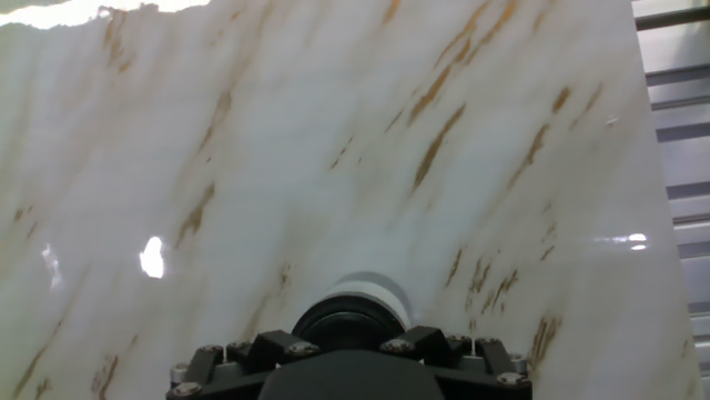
Depth of the point at column 190, row 28 from the viewer?
38.7 cm
Taking depth into account, what's the distance between the point at column 460, row 186 and the point at column 659, row 153?
13.5 cm
Less than 70 cm from the camera: is that where the point at column 659, row 153 is?
yep
distance the point at column 546, row 268 and the point at column 190, row 28
31.8 cm
What's the length of the vector from the point at column 194, row 96 to the point at column 88, row 231?
13.3 cm
